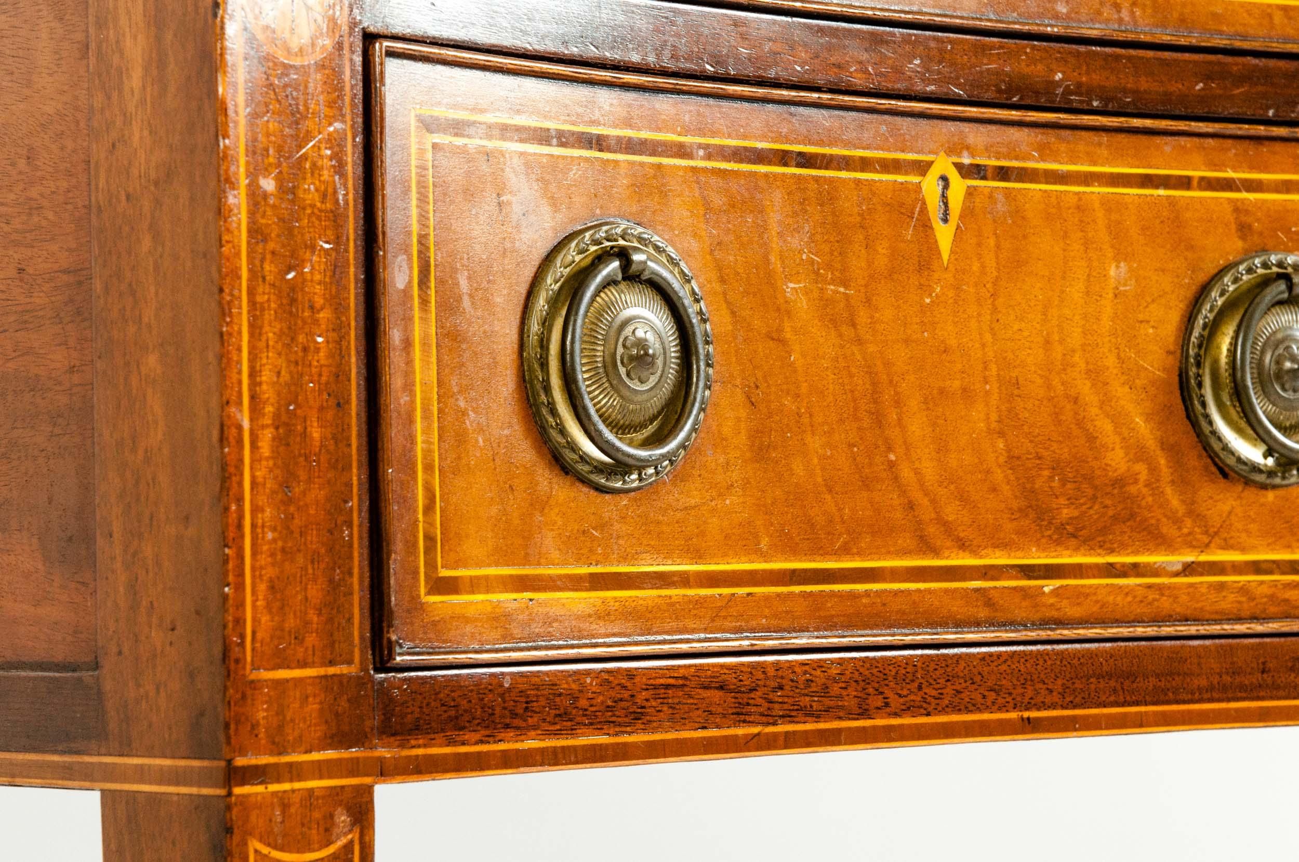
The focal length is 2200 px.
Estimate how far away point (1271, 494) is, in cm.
57.0
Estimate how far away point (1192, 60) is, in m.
0.559
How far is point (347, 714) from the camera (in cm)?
47.5
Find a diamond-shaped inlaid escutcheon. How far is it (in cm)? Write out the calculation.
Location: (943, 201)
Endpoints: (942, 153), (946, 265)
Span in pixels = √((946 − 942)² + (265 − 153)²) = 112 px
Real span ≈ 2.7 cm
Distance = focal length × real span ÷ span in pixels = 2200 × 2.7 ÷ 112 = 53.0 cm
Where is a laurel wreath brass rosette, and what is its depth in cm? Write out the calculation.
Location: (616, 354)
Endpoints: (608, 219), (624, 489)
Span in pixels = √((624 − 608)² + (489 − 219)²) = 270 px
Real span ≈ 6.2 cm
Distance = focal length × real span ÷ span in pixels = 2200 × 6.2 ÷ 270 = 50.5 cm
